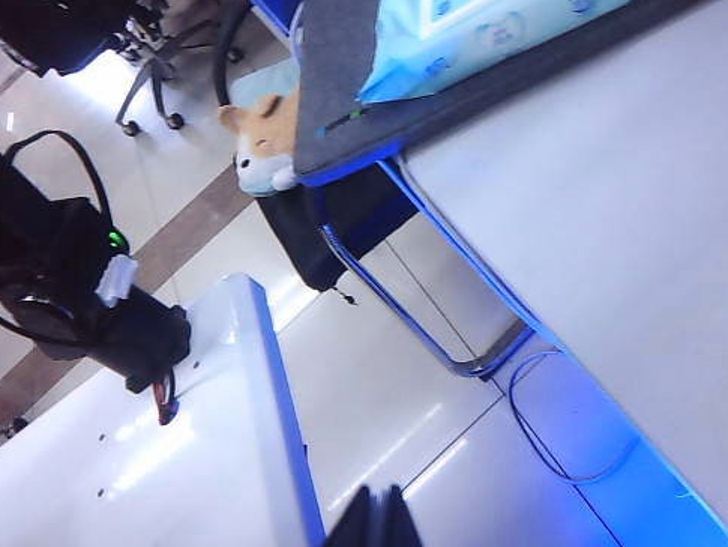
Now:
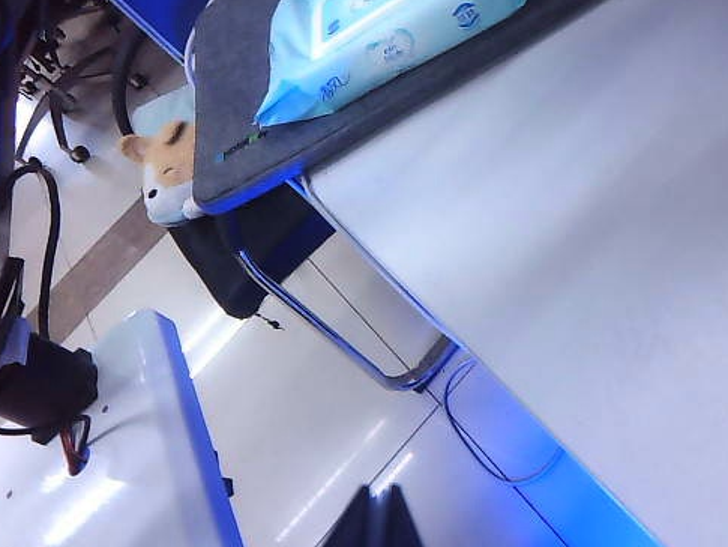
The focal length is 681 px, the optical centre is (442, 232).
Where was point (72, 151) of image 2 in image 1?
[169, 117]
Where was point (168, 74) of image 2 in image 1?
[265, 50]
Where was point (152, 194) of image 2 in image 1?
[244, 164]
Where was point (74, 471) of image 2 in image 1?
[163, 421]
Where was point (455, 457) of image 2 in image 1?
[516, 449]
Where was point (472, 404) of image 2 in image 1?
[536, 399]
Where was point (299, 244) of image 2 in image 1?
[381, 222]
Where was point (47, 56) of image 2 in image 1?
[151, 25]
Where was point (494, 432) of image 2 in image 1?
[558, 428]
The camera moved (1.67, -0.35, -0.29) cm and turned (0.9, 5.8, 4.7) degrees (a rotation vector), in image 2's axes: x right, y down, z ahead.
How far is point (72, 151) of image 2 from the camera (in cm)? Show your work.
In image 1: (169, 117)
Lens distortion: small
Corrected for the turn = (169, 117) rotated by (-0.9, -5.8, -4.7) degrees = (77, 149)
Disparity in x = 77 - 72 = 5 px, too small to triangulate
Depth ≈ 275.5 cm
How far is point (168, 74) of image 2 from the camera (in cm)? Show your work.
In image 1: (265, 50)
Lens distortion: small
Corrected for the turn = (265, 50) rotated by (-0.9, -5.8, -4.7) degrees = (176, 74)
Disparity in x = 176 - 168 = 8 px, too small to triangulate
Depth ≈ 267.4 cm
